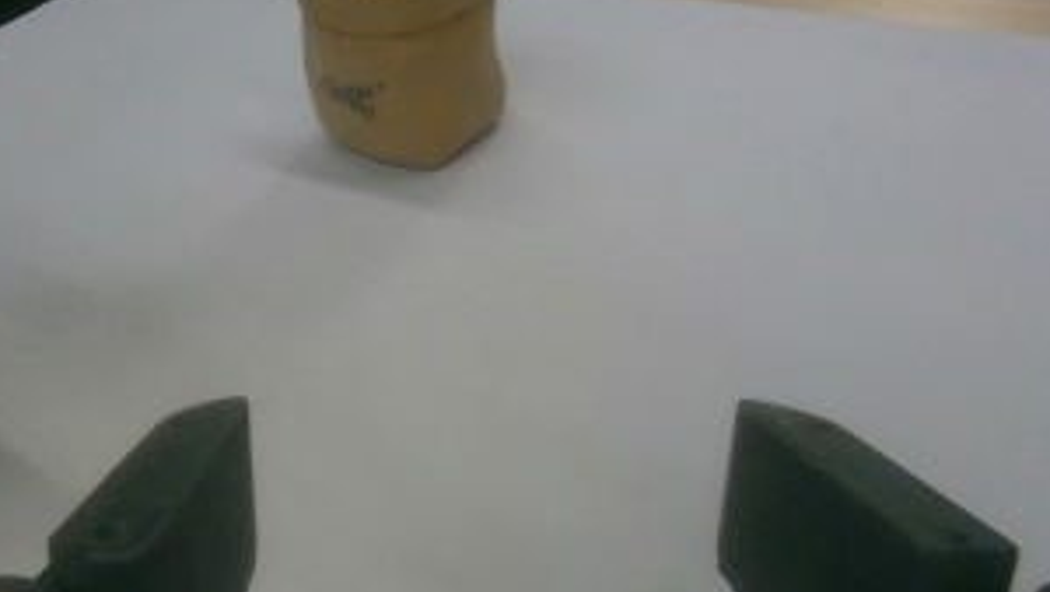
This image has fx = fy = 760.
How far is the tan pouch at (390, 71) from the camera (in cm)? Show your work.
Real size ≈ 8.1 cm
Opposite edges: (306, 71), (502, 71)
Size in the image = 502 − 306 = 196 px
Distance = focal length × real size ÷ size in the image = 760 × 8.1 ÷ 196 = 31.4 cm
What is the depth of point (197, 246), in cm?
31.1
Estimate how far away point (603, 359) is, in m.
0.236
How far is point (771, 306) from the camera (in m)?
0.240
